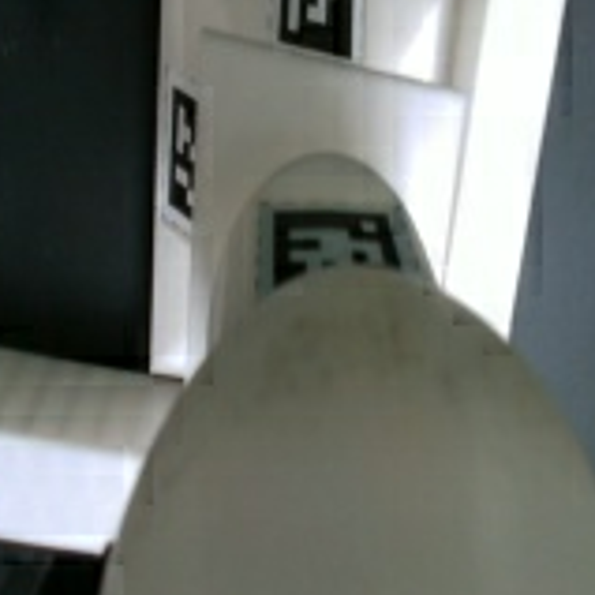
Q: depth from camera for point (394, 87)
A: Around 121 mm.
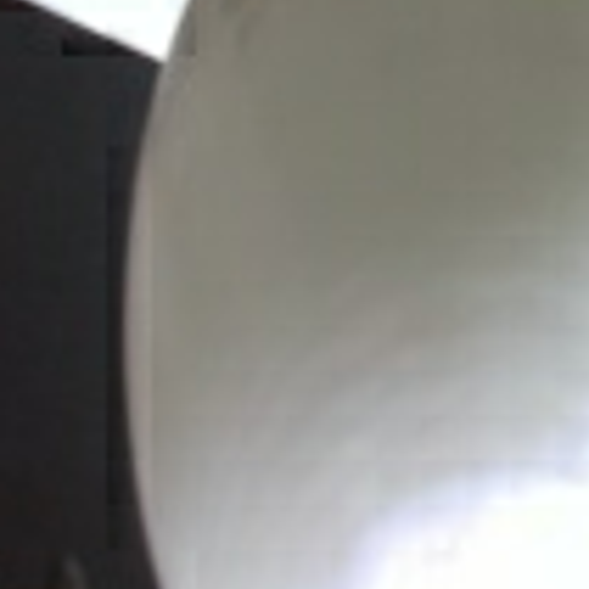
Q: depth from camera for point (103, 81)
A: Around 248 mm.
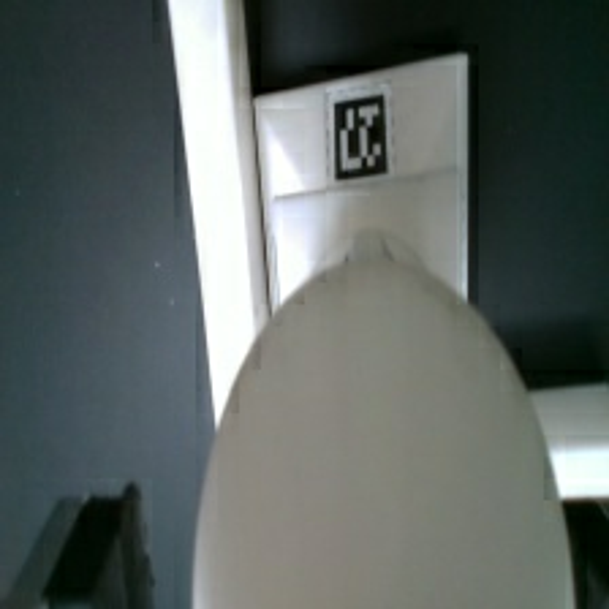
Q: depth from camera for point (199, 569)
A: Around 61 mm.
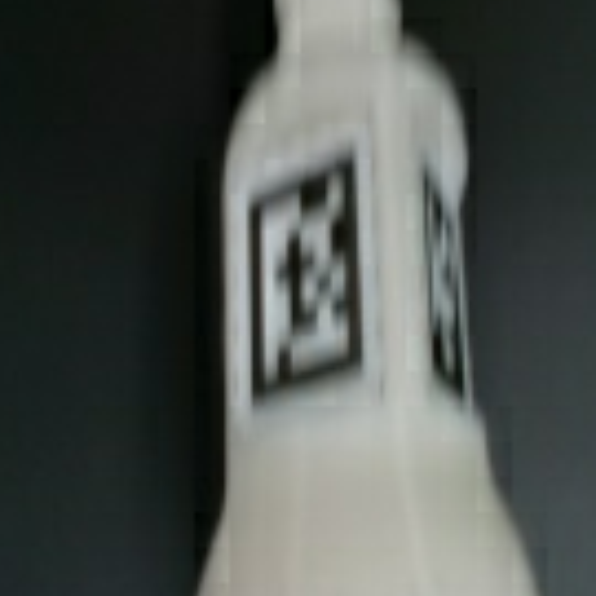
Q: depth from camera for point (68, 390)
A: Around 145 mm.
